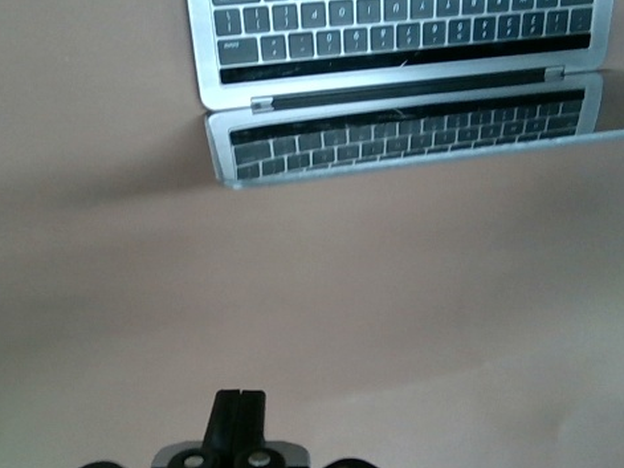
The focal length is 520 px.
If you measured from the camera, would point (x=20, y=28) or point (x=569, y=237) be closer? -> Point (x=20, y=28)
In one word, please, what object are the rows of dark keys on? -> Laptop
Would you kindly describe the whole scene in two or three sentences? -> An open silver laptop with dark keys is partly visible at the top of the photo, with its keyboard reflected in the glossy screen. Most of the view is a plain, beige-pink surface with soft shadows. Part of a black and grey gripper shows at the bottom edge.
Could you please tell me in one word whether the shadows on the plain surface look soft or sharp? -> Soft
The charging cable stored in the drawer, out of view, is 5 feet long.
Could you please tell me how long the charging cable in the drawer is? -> The charging cable in the drawer is 5 feet long.
